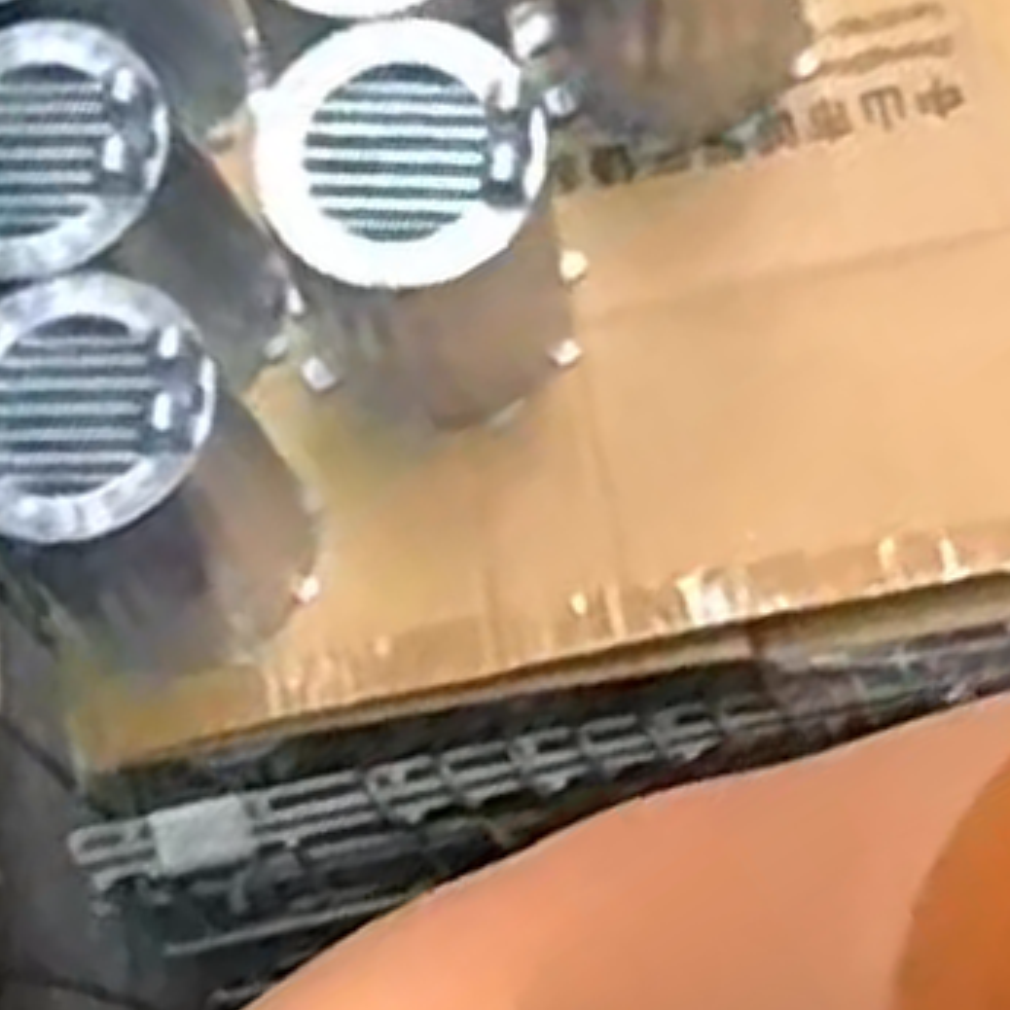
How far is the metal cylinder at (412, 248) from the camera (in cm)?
71.6
